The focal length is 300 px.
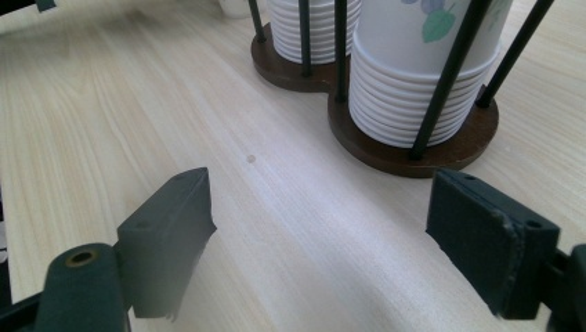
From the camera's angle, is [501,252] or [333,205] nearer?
[501,252]

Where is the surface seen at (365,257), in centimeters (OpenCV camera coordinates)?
(3.8, 4.8, 15.5)

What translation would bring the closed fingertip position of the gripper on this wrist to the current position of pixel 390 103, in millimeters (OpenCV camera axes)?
(42, -39, 44)

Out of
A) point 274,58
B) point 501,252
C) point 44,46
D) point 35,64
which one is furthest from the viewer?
point 44,46

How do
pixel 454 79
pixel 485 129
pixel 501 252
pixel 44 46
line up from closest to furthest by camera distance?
1. pixel 501 252
2. pixel 454 79
3. pixel 485 129
4. pixel 44 46

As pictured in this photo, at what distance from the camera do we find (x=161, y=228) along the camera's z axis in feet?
0.213

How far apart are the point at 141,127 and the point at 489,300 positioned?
23.6 cm

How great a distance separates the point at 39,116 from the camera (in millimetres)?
252

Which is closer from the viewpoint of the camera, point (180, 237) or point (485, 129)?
point (180, 237)

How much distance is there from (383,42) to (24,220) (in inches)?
9.43

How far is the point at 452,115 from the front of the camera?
0.161 m

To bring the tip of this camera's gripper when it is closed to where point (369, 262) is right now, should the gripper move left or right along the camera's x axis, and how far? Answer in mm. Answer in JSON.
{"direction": "right", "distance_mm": 31}

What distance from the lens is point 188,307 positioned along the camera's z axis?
0.150 meters

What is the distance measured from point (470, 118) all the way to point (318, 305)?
14.4 cm

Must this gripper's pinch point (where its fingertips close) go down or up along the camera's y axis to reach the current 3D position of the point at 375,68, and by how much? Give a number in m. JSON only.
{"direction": "up", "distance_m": 0.055}

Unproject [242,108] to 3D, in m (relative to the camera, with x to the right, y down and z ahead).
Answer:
(-0.038, -0.044, 0.231)

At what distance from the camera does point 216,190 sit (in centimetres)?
19.0

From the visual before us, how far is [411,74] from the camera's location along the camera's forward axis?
0.456 feet

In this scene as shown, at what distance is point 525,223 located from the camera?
6.4 centimetres

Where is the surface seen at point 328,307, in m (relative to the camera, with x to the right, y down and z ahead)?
(0.017, 0.068, 0.144)

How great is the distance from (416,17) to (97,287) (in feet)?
0.449

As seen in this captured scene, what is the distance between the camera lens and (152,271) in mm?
65

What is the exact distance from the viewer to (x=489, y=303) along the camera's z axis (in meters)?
0.072

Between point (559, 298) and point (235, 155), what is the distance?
0.174 meters

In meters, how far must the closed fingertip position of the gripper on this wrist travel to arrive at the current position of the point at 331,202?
0.067

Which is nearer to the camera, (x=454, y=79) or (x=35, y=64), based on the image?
(x=454, y=79)

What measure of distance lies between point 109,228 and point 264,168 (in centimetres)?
10.1
